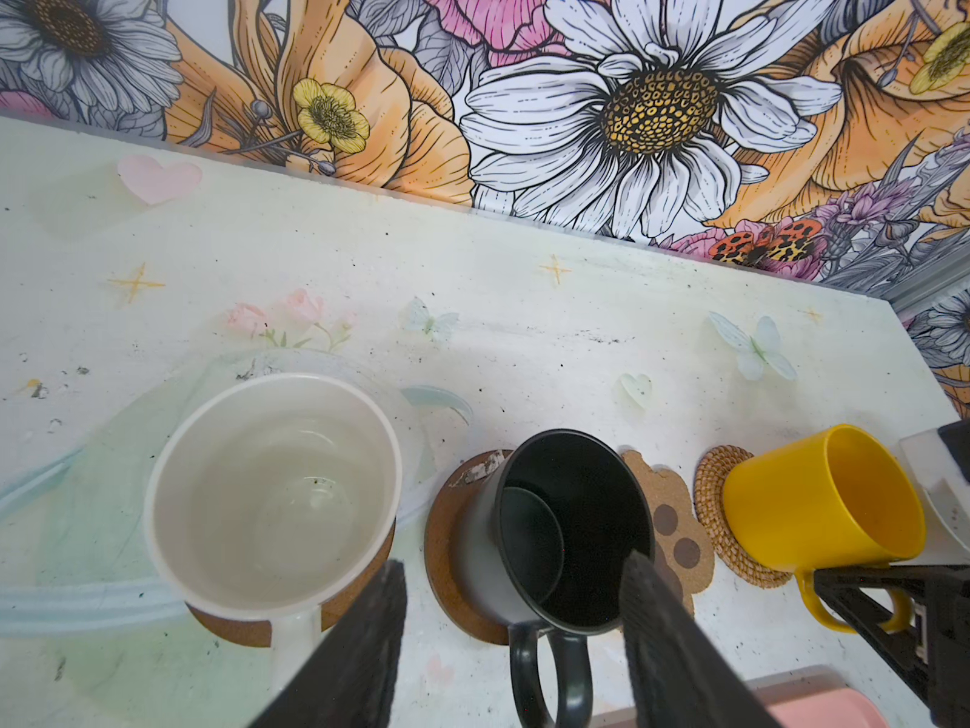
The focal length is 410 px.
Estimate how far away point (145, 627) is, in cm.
19.9
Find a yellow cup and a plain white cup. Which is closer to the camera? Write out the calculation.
Yellow cup: at (819, 502), depth: about 26.4 cm
Plain white cup: at (322, 494), depth: about 23.7 cm
Comparison: 23.7 < 26.4
Closer: plain white cup
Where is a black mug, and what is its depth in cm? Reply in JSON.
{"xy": [557, 519], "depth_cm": 27.5}
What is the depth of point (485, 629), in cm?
24.2
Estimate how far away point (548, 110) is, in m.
0.36
